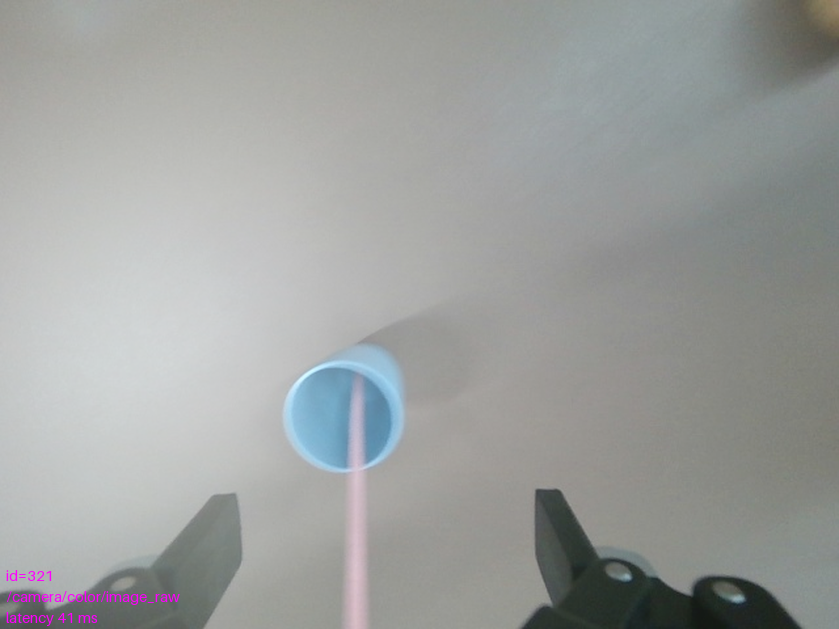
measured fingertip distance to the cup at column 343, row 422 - 0.261 m
